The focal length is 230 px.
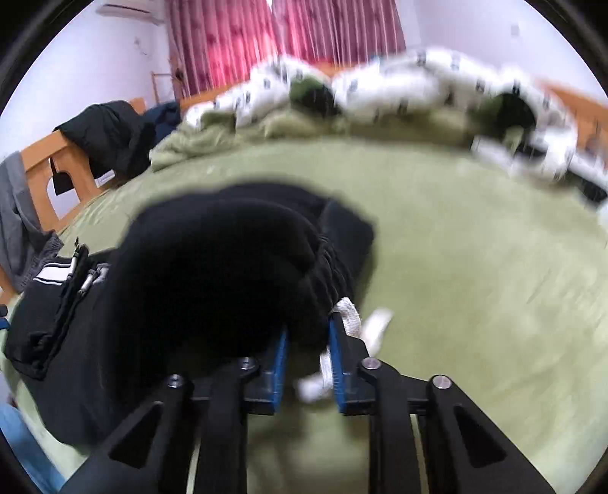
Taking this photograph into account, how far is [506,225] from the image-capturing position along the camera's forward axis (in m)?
0.24

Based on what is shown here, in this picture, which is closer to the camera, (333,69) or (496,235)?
(496,235)

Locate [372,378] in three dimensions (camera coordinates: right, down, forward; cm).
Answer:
(2.2, 4.1, 7.1)

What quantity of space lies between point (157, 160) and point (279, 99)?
52.5 cm

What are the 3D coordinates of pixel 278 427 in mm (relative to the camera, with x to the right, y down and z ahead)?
(-18, 103, 115)

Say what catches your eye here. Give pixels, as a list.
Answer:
- pants (227, 266)
- white drawstring (353, 315)

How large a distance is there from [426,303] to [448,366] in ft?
0.19

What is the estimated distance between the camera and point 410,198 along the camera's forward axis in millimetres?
316

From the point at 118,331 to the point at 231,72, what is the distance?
260.5cm

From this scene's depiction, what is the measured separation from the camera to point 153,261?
75 mm

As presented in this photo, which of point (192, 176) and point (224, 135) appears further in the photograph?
point (224, 135)

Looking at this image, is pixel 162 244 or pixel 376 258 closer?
pixel 162 244

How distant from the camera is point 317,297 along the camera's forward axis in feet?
0.39

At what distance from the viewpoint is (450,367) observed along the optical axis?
127 millimetres

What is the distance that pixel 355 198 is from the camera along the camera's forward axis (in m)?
0.33

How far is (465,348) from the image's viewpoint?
0.440ft

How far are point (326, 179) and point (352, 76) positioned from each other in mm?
485

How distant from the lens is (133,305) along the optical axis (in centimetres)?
7.3
